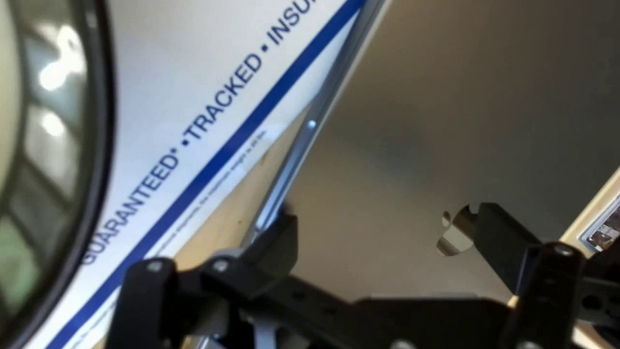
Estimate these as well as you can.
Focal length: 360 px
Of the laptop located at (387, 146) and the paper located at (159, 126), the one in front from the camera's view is the paper.
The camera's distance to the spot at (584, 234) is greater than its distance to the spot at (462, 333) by 0.216 m.
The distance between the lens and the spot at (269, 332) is 0.103 m.
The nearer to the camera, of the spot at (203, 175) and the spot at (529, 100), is the spot at (203, 175).
